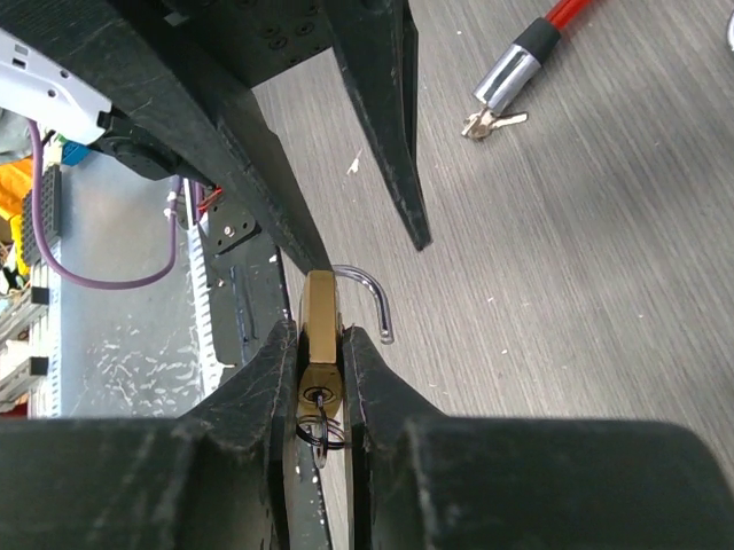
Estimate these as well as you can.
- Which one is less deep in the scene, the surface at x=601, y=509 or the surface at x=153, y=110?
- the surface at x=601, y=509
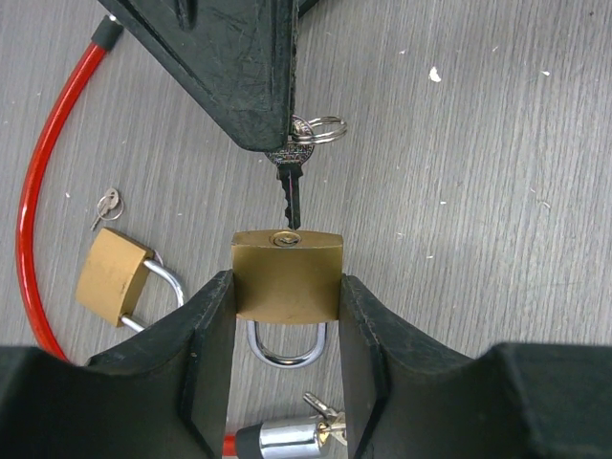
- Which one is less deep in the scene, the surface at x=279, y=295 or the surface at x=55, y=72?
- the surface at x=279, y=295
